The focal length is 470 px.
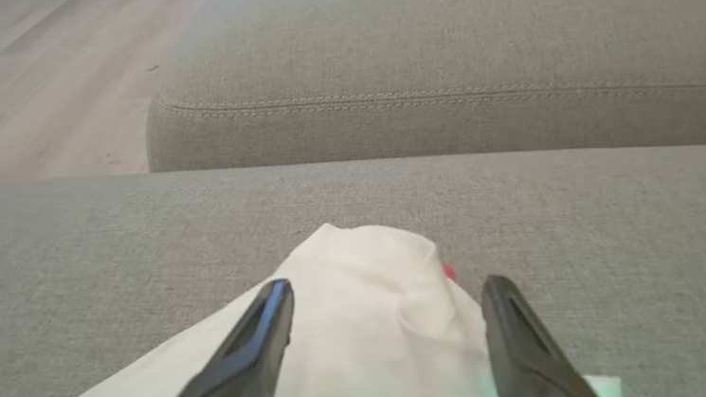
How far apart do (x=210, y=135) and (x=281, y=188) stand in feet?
0.601

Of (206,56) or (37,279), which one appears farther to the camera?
(206,56)

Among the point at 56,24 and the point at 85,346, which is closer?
the point at 85,346

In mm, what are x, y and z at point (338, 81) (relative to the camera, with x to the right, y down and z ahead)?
(-10, -89, 372)

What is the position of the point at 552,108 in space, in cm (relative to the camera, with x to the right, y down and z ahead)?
(14.7, -6.6, 34.3)

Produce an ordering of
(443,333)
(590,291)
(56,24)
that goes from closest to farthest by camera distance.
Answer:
(443,333), (590,291), (56,24)

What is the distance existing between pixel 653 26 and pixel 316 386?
1.239ft

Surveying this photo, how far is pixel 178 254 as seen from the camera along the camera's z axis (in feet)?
0.642

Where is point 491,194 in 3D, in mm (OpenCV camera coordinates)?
(62, -2, 209)

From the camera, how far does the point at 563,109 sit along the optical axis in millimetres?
342

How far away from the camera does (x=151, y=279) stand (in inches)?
7.28

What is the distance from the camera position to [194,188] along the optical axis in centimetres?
23.9

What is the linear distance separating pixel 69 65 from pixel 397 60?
4.127ft

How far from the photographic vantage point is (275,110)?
1.236 ft

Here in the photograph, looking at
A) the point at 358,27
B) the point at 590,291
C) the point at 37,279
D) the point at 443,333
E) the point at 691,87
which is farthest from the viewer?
the point at 358,27

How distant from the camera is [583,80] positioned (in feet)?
1.116

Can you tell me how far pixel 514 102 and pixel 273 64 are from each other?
18.9 centimetres

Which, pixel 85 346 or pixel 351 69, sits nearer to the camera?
pixel 85 346

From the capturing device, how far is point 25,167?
0.980 m

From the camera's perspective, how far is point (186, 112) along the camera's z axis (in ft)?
1.292

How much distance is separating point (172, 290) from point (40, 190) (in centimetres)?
12.8

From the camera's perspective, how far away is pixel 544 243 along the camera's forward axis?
0.176 metres

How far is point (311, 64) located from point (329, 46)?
22 mm
